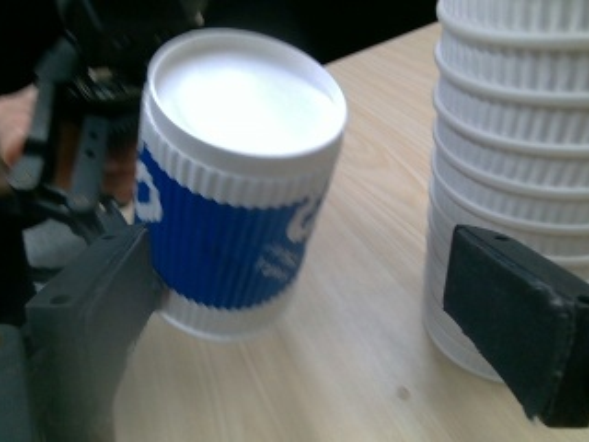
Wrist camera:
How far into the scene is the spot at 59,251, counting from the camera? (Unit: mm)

Roughly 1273 mm.

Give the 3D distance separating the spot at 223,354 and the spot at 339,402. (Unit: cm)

Roughly 7.4 cm.

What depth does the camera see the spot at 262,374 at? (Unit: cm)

Roughly 22.7 cm.

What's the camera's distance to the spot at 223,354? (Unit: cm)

Roughly 24.0 cm.

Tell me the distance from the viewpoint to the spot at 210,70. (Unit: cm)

Roughly 11.8 cm.

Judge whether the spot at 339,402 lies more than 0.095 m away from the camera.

Yes.

